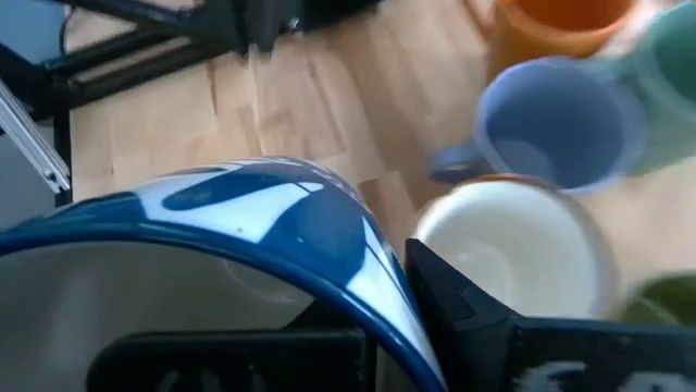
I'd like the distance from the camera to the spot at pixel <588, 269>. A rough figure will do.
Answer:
About 16 centimeters from the camera.
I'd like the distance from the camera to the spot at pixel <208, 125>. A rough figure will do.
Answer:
About 41 centimeters from the camera.
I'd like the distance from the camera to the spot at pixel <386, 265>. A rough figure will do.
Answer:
About 8 centimeters from the camera.
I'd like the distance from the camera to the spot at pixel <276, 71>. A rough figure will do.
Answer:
About 42 centimeters from the camera.
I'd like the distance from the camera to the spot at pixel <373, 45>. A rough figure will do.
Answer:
About 41 centimeters from the camera.
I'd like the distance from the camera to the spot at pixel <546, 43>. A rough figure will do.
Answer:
About 23 centimeters from the camera.
